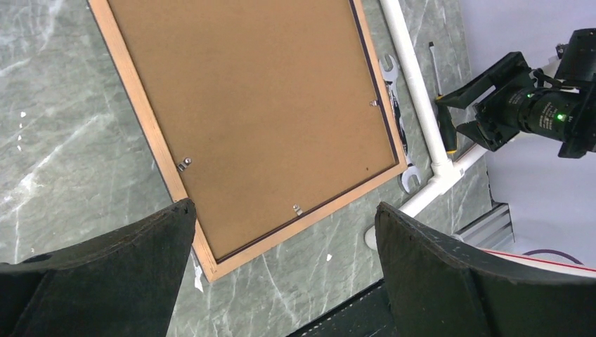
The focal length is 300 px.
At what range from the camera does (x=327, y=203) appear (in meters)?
0.404

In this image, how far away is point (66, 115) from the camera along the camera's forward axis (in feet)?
0.912

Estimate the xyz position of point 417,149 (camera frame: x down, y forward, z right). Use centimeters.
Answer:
(-3.5, 52.0, 20.6)

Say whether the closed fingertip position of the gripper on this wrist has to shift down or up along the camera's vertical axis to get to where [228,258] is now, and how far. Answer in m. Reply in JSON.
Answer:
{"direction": "down", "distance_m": 0.080}

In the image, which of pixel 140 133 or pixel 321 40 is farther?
pixel 321 40

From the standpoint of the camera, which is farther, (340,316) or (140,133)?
(340,316)

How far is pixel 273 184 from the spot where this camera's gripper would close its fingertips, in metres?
0.225

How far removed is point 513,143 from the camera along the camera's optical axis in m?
0.624

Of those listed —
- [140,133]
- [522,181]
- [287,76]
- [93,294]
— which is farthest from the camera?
[522,181]

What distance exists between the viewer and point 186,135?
12.69 inches

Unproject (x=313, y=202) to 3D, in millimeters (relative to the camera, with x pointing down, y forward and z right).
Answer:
(42, 401, 22)

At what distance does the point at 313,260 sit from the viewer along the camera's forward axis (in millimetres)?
413

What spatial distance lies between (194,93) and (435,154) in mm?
395

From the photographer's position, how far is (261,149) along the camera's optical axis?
0.365m

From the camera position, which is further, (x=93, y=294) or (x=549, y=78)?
(x=549, y=78)

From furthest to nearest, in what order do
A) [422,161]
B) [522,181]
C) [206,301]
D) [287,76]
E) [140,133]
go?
[522,181], [422,161], [287,76], [206,301], [140,133]

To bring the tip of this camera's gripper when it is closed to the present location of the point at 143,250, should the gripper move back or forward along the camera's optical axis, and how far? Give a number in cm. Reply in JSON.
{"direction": "back", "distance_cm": 5.1}

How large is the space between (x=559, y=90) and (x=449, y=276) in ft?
1.397

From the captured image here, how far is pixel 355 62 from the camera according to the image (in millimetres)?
441

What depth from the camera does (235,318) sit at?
0.358m

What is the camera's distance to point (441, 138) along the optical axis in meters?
0.512

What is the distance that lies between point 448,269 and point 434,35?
58.7cm

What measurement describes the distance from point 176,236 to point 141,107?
216mm

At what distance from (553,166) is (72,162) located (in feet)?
2.510

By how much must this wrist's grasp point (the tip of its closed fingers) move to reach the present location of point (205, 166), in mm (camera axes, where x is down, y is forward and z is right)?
(-21, 183, -94)

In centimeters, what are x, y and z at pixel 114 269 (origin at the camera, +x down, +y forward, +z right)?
(2.7, 8.3, -5.0)

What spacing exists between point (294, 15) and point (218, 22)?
10.5cm
